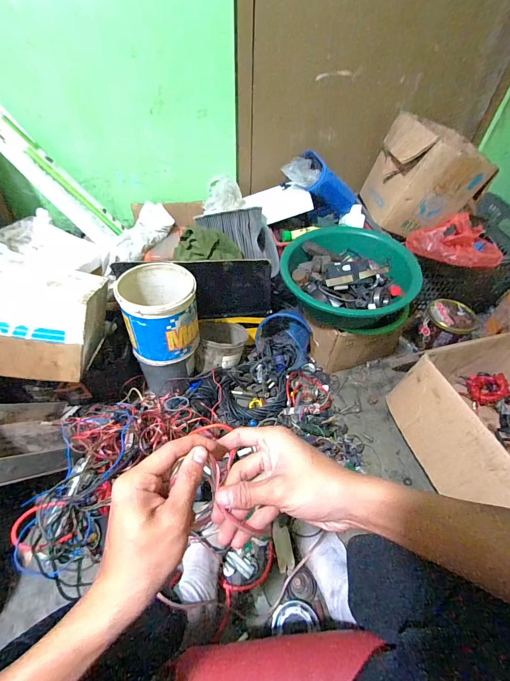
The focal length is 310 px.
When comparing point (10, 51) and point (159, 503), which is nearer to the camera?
point (159, 503)

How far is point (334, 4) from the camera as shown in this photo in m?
0.764

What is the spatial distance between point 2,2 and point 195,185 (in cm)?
54.2

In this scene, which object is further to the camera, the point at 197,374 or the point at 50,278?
the point at 197,374

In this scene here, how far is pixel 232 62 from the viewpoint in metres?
0.808

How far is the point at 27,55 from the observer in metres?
0.715

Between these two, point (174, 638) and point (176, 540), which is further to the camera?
point (174, 638)

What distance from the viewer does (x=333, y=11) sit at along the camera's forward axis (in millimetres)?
775

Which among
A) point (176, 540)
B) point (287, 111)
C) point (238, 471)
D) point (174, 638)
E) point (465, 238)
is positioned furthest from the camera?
point (287, 111)

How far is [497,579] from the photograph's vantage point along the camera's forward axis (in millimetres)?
246

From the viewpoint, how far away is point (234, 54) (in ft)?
2.620

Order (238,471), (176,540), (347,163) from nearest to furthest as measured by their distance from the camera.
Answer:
(176,540)
(238,471)
(347,163)

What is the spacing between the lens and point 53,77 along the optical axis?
0.751 meters

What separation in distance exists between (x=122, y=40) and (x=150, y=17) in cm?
8.4

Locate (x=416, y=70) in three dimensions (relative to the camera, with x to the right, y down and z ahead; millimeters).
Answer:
(479, -799, 900)

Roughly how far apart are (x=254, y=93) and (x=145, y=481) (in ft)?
3.391

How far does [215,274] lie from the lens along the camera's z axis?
2.803 ft

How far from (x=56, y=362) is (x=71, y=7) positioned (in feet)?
2.577

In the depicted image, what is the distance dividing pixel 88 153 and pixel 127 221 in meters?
0.219

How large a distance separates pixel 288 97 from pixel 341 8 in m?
0.219

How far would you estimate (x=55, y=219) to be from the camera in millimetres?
993

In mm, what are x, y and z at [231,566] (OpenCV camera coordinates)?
(-50, 470, 647)

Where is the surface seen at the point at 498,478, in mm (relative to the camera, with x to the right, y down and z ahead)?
(479, 270, 609)
